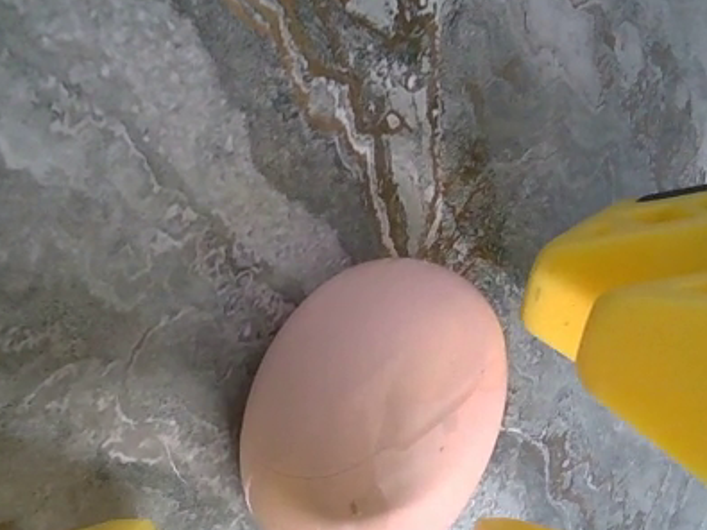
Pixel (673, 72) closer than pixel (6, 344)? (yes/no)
no
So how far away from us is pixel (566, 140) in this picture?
6.2in
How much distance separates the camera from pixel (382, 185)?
4.5in
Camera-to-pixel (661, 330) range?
3.8in
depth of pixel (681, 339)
3.8in
